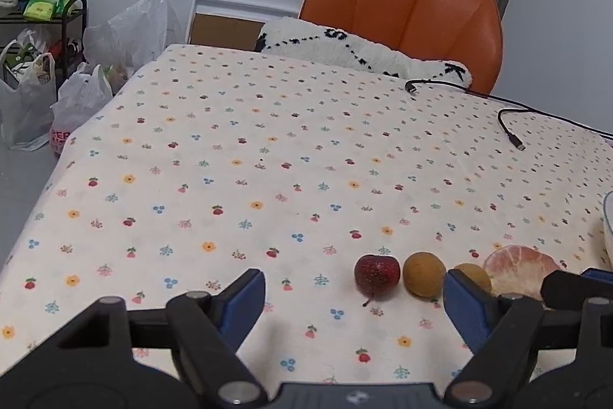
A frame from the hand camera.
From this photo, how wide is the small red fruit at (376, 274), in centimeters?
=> 2.5 cm
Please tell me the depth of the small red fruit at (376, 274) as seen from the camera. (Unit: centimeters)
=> 20.5 cm
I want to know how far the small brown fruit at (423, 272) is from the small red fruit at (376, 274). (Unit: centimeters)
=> 2.9 cm
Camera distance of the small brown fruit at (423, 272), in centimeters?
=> 21.7 cm
